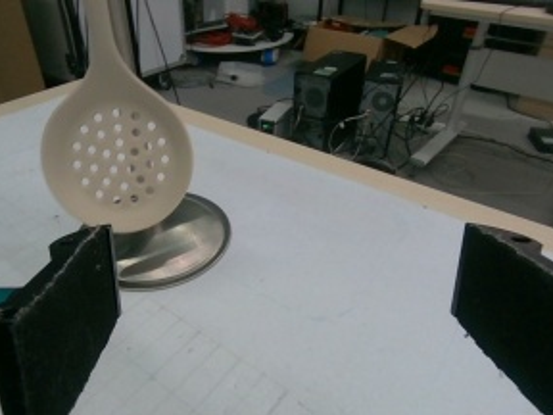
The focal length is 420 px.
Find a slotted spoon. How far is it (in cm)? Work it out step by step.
Location: (116, 143)
Edges: (43, 160), (153, 92)
Apparent size = √((153 - 43)² + (160 - 92)²) = 129 px
True size ≈ 9.5 cm
Distance = focal length · true size / apparent size = 420 · 9.5 / 129 = 30.9 cm
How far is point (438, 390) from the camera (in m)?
0.268
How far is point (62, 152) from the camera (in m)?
0.308
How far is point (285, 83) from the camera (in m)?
2.573
